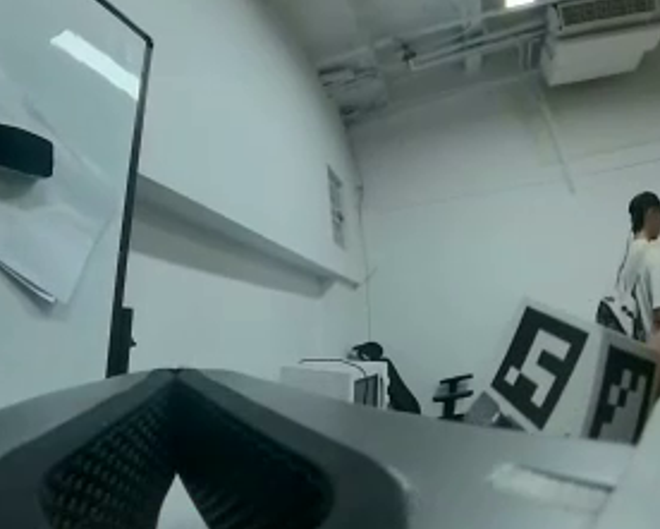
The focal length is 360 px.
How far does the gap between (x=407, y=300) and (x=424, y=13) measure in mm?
2295

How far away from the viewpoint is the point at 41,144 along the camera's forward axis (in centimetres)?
34.9

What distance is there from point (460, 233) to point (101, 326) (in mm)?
3113

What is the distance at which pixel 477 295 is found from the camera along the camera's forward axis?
3.124 m

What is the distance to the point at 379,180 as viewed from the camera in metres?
3.457

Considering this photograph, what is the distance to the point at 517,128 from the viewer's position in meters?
3.173

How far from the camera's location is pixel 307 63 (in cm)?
259.9

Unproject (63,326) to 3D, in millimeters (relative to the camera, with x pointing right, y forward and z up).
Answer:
(-362, 415, -104)

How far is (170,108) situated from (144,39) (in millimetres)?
341

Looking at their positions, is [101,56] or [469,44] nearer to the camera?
[101,56]

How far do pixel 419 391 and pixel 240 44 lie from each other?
2885mm

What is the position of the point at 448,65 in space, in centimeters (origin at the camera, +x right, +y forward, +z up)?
(127.1, 338.5, 185.5)

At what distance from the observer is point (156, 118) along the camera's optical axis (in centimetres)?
86.3

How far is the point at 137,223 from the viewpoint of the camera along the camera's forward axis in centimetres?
97.5

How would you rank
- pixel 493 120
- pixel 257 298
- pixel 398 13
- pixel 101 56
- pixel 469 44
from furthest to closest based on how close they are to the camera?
pixel 493 120 > pixel 469 44 > pixel 398 13 > pixel 257 298 > pixel 101 56

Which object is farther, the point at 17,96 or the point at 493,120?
the point at 493,120

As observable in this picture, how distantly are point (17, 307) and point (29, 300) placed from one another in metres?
0.021

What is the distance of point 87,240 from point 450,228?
3.127m

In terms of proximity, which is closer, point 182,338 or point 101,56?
point 101,56

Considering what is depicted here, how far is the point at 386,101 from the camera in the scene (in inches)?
135.52

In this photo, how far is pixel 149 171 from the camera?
820mm

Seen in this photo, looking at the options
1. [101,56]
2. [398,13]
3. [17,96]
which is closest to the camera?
[17,96]

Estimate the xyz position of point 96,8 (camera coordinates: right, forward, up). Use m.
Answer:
(-0.400, 0.466, 0.483)
